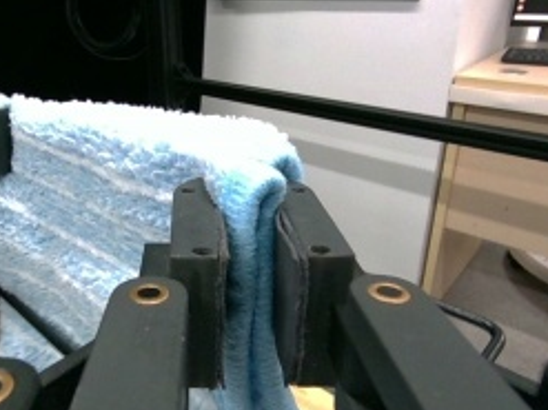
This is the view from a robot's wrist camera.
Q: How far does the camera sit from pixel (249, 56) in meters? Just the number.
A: 1.51
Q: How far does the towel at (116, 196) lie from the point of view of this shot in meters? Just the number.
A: 0.13
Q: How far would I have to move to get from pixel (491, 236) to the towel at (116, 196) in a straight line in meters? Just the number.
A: 1.35
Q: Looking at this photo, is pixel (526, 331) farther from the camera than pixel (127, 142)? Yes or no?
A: yes
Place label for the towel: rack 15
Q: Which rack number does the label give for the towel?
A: The label gives rack 15.
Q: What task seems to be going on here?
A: The gripper seems to be handling a towel, perhaps hanging it up or taking it down.
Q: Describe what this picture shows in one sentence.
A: A black gripper is pinching a fluffy blue striped towel, with a black bar, a pale panel and a light wooden desk in the background.
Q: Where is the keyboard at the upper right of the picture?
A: On the desk
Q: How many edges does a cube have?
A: Twelve edges
